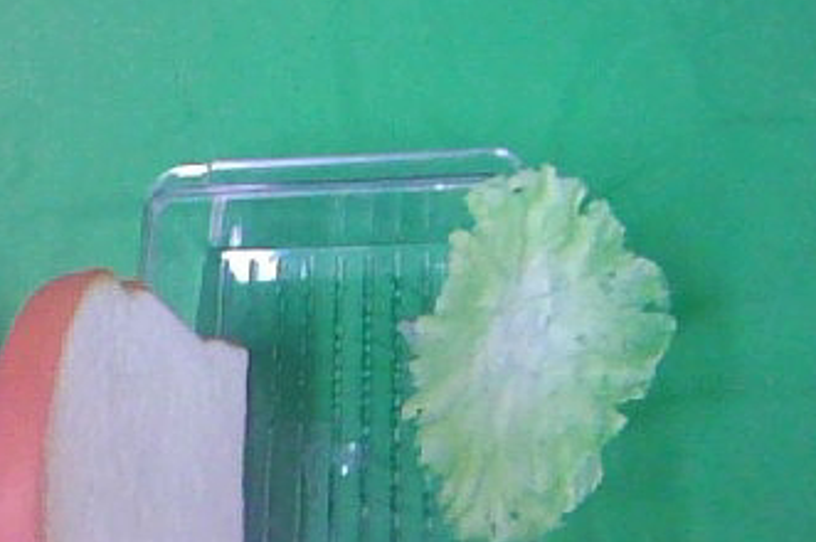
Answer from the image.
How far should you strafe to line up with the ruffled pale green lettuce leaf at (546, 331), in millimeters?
With respect to the gripper tips, the lateral displacement of the ruffled pale green lettuce leaf at (546, 331) is 52 mm to the right.
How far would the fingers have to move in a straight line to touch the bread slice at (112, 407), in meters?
From the end effector fingertips to the bread slice at (112, 407) it is 0.233 m.
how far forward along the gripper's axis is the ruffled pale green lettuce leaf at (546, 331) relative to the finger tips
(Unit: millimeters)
The along-axis distance from the fingertips to the ruffled pale green lettuce leaf at (546, 331) works out to 230 mm.
